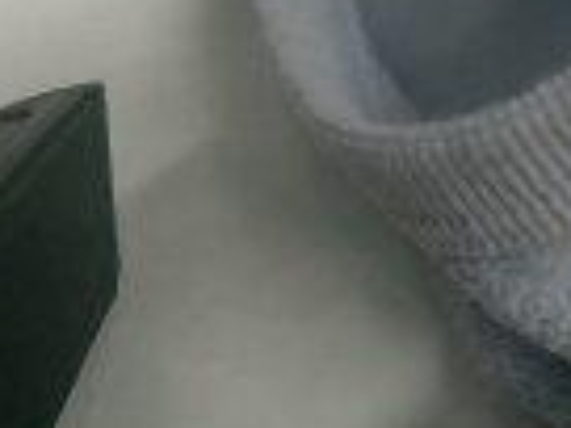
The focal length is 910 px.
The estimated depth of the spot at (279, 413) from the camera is 10.4cm.
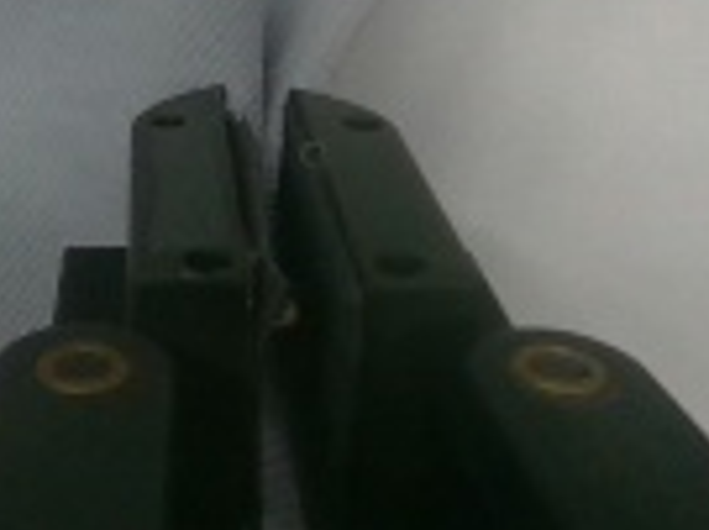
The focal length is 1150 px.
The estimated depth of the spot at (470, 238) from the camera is 16.2cm.
